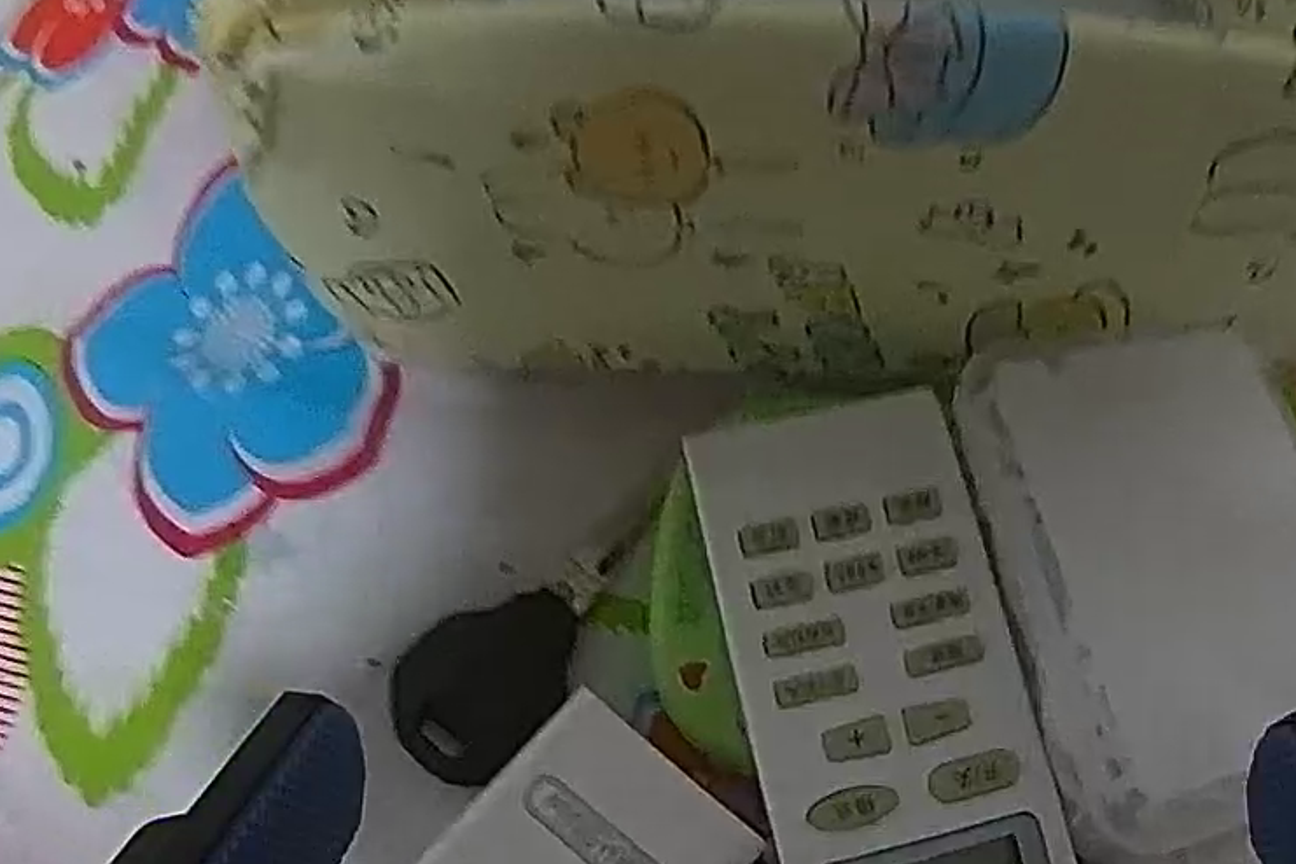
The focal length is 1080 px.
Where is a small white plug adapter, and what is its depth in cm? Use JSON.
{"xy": [578, 861], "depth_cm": 15.0}
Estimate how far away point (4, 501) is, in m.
0.19
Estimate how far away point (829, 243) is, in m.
0.16
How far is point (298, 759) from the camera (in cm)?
9.6
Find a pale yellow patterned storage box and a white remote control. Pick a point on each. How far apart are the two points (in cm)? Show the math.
Pale yellow patterned storage box: at (787, 207), depth: about 14.9 cm
White remote control: at (899, 766), depth: about 15.4 cm
Gap across the image: about 8.4 cm
Depth gap = 15.4 - 14.9 = 0.5 cm
Straight-line distance = sqrt(gap across the image^2 + depth gap^2) = sqrt(8.4^2 + 0.5^2) = 8.4 cm
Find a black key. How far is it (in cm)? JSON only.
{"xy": [483, 686], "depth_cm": 18.1}
